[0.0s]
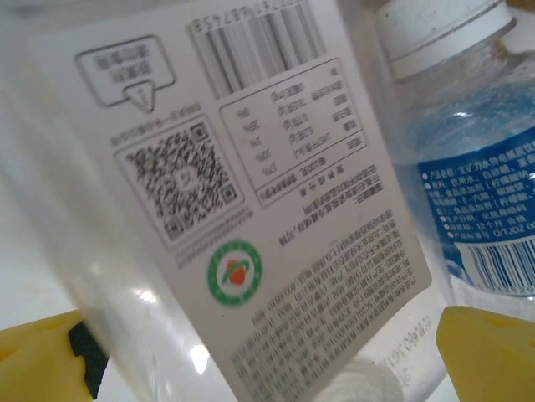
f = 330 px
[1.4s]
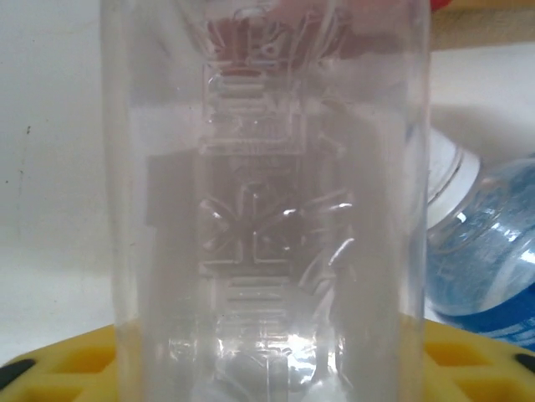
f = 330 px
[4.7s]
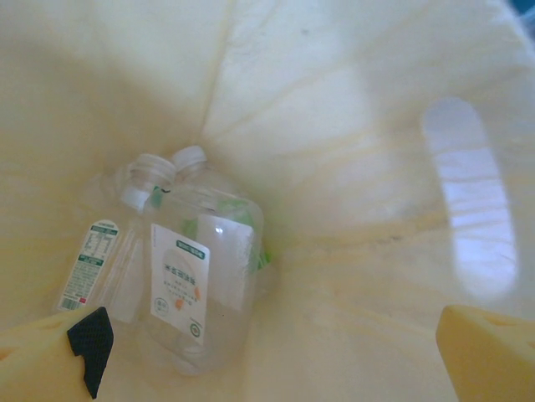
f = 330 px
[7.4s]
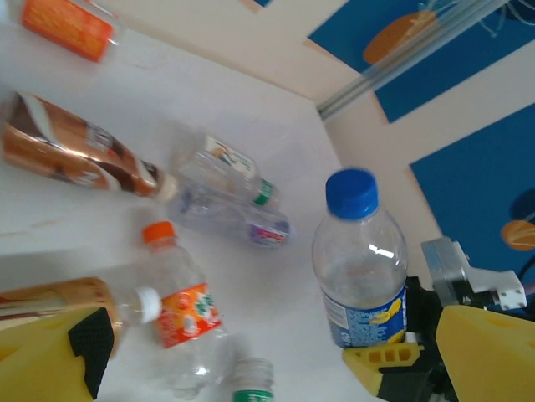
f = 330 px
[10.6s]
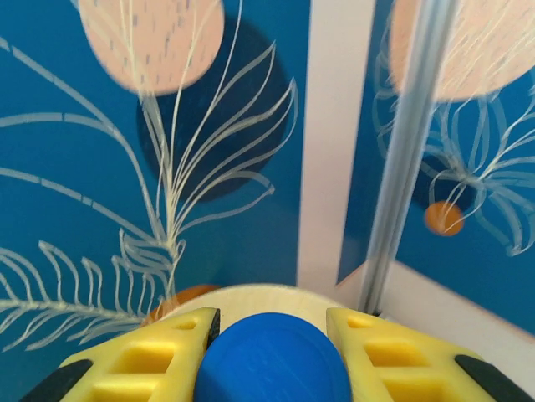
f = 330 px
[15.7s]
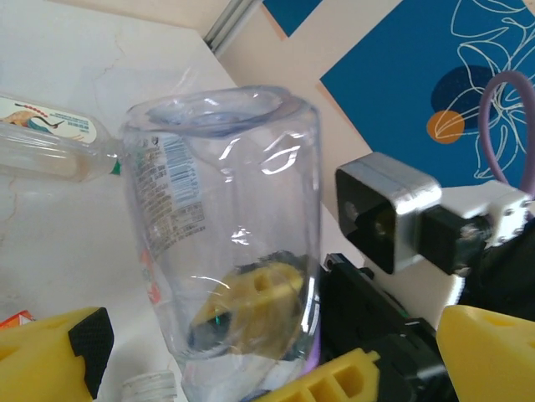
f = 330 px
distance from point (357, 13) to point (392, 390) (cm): 66.7
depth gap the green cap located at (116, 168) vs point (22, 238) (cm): 6.7
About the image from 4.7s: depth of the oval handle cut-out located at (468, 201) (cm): 14.4
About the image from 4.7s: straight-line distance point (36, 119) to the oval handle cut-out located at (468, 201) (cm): 27.2
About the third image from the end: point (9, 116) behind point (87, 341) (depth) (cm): 15.4
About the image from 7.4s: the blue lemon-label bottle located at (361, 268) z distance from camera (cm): 22.1
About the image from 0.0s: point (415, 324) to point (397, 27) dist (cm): 12.6
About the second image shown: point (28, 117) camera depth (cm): 13.5
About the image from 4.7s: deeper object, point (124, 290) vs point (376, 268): point (124, 290)
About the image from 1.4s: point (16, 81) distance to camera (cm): 13.4
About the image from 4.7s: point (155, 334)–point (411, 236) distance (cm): 23.3
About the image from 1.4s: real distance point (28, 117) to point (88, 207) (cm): 4.4
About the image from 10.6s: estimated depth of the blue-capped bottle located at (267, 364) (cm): 6.6
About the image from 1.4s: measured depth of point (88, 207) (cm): 13.6
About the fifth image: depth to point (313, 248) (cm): 48.5
